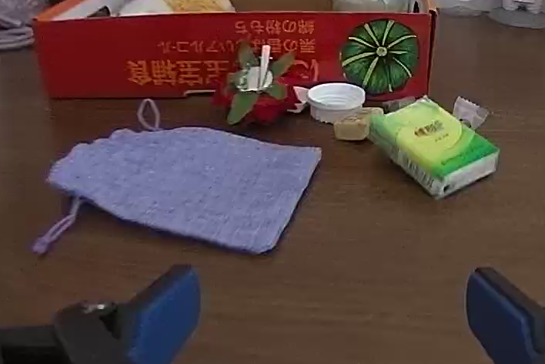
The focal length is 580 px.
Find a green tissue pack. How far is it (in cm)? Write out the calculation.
Location: (434, 146)
Opposite edges: (393, 109), (476, 182)
Size in the image = √((476 − 393)² + (182 − 109)²) = 111 px
True size ≈ 6.7 cm
Distance = focal length × true size ÷ size in the image = 580 × 6.7 ÷ 111 = 35.0 cm
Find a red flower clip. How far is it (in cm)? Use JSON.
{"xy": [257, 94], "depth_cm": 38.4}
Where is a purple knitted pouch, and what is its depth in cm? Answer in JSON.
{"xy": [188, 183], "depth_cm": 31.8}
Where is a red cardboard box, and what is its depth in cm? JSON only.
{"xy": [180, 55], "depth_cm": 42.7}
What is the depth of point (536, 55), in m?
0.547
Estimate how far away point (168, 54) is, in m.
0.426
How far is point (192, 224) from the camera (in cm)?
28.5
